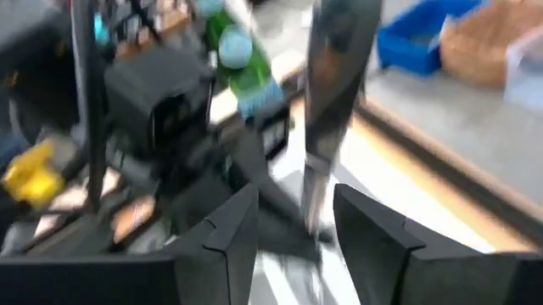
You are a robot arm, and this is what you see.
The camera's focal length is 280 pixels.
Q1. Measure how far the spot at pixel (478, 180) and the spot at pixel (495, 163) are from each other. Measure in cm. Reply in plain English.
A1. Straight-line distance, the spot at pixel (478, 180) to the spot at pixel (495, 163): 110.0 cm.

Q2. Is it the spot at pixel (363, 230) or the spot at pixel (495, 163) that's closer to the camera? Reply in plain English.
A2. In the depth comparison of the spot at pixel (363, 230) and the spot at pixel (495, 163), the closer one is the spot at pixel (363, 230).

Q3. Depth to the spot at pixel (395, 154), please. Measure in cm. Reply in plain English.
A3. Measured from the camera, the spot at pixel (395, 154) is 39.3 cm away.

